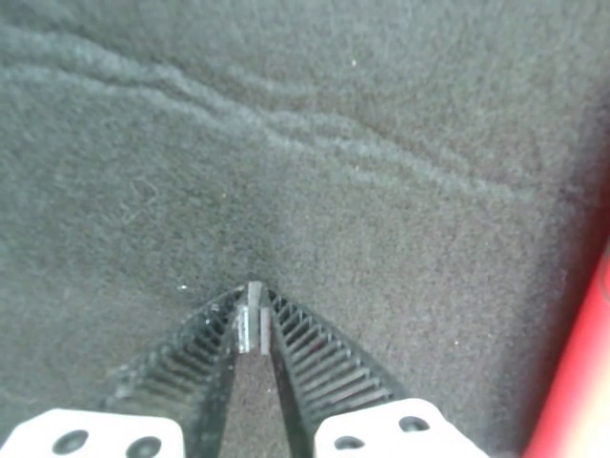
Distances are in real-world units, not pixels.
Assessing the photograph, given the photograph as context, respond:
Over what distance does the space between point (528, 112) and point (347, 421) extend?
11.5 centimetres

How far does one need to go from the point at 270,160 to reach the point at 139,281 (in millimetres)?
58

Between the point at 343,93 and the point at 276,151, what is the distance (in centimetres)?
2.7

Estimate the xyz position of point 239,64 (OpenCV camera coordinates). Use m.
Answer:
(-0.016, -0.046, 0.126)

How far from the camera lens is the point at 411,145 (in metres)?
0.137

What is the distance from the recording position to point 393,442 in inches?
2.82

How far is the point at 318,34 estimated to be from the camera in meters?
0.124

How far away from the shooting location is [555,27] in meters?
0.130

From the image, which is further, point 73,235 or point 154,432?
point 73,235

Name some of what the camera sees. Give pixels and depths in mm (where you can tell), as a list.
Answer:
- red shirt (582, 381)
- bare black table cloth (305, 142): 134 mm

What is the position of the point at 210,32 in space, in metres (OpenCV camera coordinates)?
(-0.024, -0.053, 0.122)

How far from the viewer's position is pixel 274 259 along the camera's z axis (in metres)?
0.142

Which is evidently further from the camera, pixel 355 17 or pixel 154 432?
pixel 355 17

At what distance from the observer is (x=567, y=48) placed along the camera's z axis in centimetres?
13.3

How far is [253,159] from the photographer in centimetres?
13.3

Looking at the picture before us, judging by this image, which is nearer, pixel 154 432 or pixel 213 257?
pixel 154 432

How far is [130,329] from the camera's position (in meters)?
0.147

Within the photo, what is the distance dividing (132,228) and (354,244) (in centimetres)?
7.2
